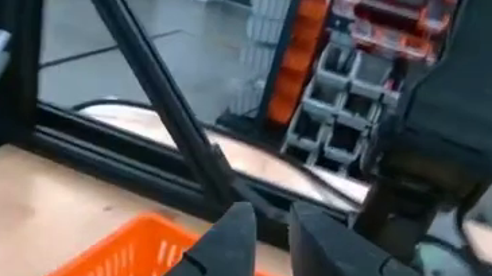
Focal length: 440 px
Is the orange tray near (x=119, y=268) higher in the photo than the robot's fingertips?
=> no
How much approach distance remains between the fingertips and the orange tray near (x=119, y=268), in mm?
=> 116 mm
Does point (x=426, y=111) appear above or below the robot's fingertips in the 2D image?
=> above
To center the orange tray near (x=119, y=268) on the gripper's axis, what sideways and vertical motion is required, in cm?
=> left by 7.4 cm; down by 9.8 cm
